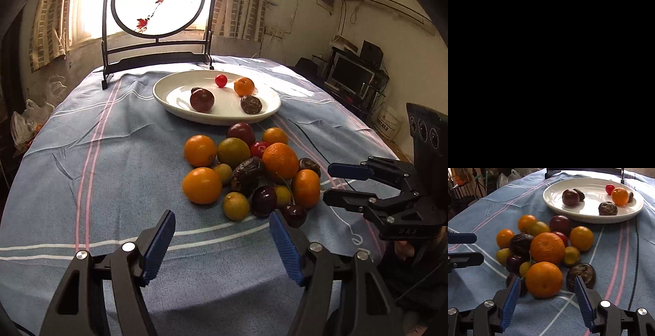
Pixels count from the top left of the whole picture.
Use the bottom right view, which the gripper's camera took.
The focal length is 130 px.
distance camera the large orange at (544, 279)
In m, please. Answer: 0.135
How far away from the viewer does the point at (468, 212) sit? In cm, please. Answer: 37.2
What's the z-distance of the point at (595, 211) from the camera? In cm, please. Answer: 27.3
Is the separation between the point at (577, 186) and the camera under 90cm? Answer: Yes.
